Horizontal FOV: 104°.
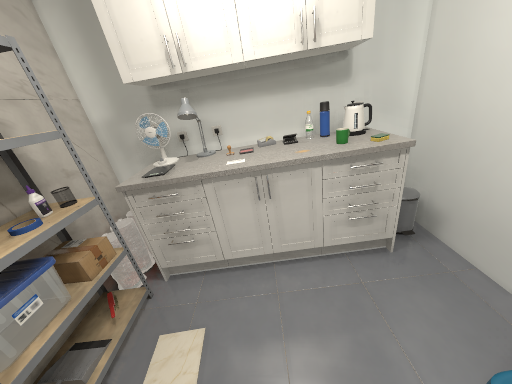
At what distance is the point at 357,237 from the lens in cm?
155.5

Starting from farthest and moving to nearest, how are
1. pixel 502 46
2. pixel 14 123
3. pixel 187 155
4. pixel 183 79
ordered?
pixel 187 155 → pixel 183 79 → pixel 14 123 → pixel 502 46

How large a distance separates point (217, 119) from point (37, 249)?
1466 mm

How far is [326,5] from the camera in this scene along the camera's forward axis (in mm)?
1166

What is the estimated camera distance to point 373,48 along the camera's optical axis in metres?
1.527

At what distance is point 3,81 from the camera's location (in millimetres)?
1158

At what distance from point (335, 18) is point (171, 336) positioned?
2.194m

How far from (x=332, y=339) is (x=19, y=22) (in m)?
2.730

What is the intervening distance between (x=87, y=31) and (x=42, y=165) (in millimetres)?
1016

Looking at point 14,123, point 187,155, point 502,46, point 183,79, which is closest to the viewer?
point 502,46

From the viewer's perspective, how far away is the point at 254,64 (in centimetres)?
144.9

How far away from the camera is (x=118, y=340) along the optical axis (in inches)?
48.20

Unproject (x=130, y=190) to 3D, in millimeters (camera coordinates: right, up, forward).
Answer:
(-820, 10, 1317)

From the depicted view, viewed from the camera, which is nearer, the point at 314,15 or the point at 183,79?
the point at 314,15

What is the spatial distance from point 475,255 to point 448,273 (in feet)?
0.731

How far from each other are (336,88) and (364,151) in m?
0.721

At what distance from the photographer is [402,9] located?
1.432 meters

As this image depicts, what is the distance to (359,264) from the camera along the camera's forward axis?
156.7 centimetres

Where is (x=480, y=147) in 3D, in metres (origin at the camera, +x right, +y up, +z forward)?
(1.393, 0.276, 1.251)

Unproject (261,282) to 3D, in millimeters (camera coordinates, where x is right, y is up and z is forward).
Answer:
(43, -700, 1560)

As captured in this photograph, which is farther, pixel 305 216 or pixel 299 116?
pixel 299 116

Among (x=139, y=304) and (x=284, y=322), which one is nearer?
(x=284, y=322)

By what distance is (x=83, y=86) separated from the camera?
1.607 metres
